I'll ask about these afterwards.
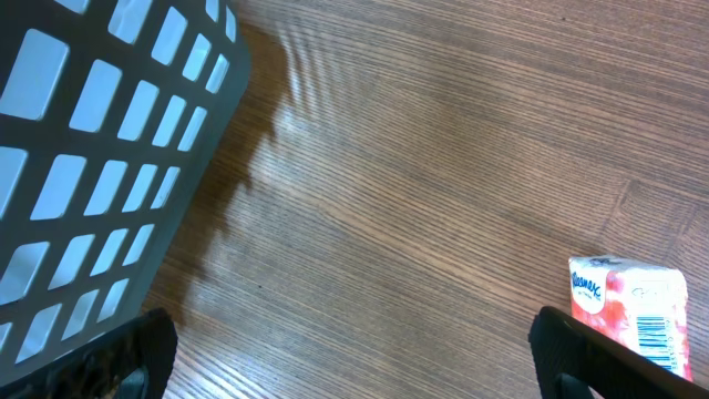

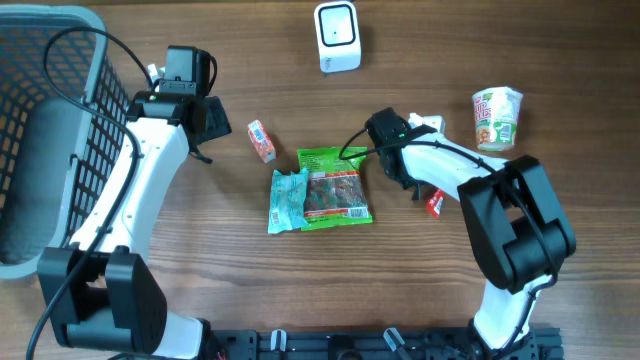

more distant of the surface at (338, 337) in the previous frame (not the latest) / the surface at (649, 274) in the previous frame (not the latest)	The surface at (338, 337) in the previous frame (not the latest)
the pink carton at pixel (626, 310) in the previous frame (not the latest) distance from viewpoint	16cm
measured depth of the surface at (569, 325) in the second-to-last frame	8cm
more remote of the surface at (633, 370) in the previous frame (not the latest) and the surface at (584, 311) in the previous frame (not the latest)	The surface at (584, 311) in the previous frame (not the latest)
